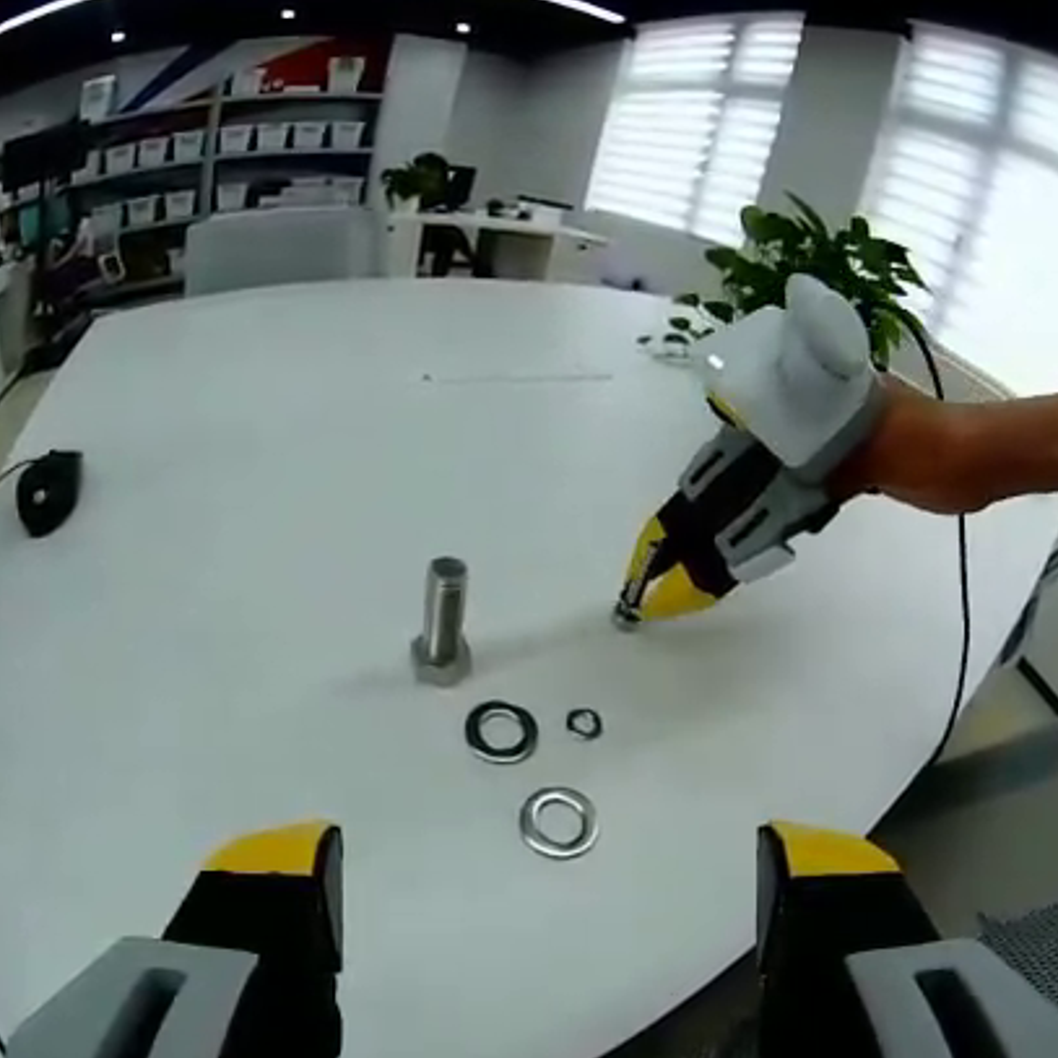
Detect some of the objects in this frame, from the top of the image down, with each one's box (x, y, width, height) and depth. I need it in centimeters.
- white storage box: [216, 182, 31, 29]; 255.1 cm
- green potted plant: [660, 195, 268, 174]; 71.9 cm
- white desk: [385, 211, 221, 72]; 276.0 cm
- silver metal bolt: [411, 556, 60, 130]; 27.5 cm
- small metal nut: [411, 637, 60, 49]; 28.2 cm
- silver metal washer: [520, 788, 78, 72]; 22.9 cm

